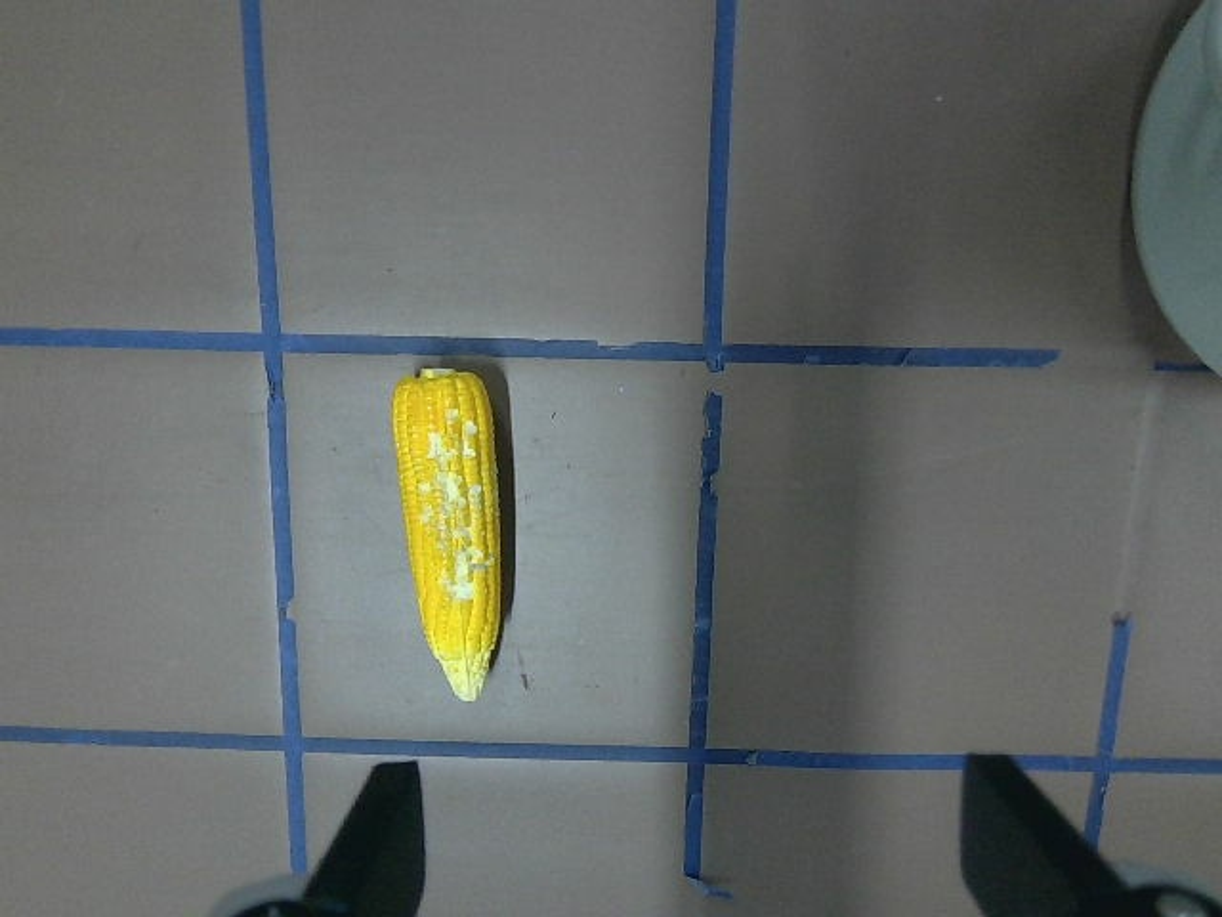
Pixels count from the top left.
the corn width across: 4.7 cm
the corn real-world length: 18.1 cm
